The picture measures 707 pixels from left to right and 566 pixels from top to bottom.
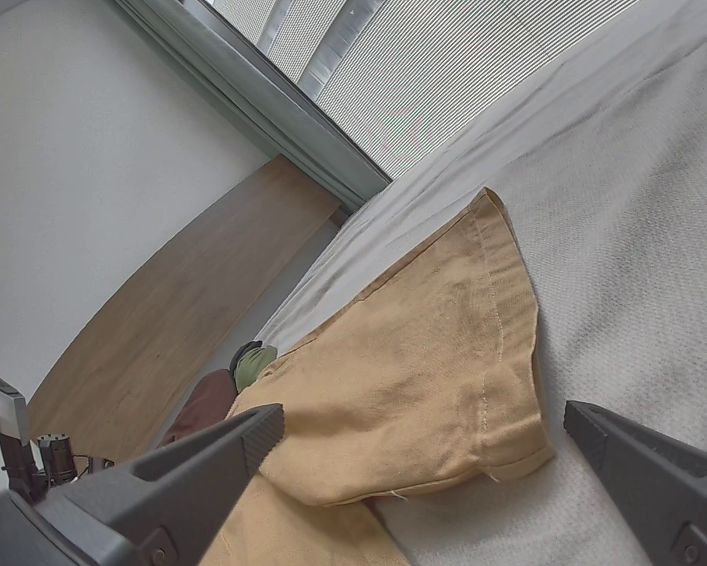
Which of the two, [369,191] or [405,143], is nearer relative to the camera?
[405,143]

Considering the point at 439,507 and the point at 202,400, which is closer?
the point at 439,507

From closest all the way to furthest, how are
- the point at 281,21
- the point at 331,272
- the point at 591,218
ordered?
the point at 591,218, the point at 331,272, the point at 281,21

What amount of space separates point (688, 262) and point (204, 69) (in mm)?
1708

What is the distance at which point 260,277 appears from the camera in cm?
118.3

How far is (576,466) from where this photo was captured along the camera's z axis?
0.227ft

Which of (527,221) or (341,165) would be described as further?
(341,165)

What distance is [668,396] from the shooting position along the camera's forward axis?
2.17 inches

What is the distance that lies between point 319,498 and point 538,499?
0.324ft

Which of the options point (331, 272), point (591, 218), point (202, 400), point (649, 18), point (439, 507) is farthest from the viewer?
point (331, 272)

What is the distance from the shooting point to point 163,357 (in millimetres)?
942

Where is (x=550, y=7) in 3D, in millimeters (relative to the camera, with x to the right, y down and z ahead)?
(545, -829, 554)

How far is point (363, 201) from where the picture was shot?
1.371 metres

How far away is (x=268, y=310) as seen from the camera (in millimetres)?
1155

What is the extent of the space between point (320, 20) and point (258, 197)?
0.795 metres

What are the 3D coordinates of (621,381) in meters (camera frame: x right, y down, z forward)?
(0.085, 0.035, 0.072)

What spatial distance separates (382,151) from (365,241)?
773 millimetres

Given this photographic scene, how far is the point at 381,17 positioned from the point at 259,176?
0.831m

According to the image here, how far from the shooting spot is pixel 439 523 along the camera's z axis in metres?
0.097

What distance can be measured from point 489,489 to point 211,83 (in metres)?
1.711

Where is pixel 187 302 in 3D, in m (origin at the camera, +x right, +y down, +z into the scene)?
(-0.585, 0.073, 1.035)

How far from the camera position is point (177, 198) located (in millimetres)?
1177

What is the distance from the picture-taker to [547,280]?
0.135 m
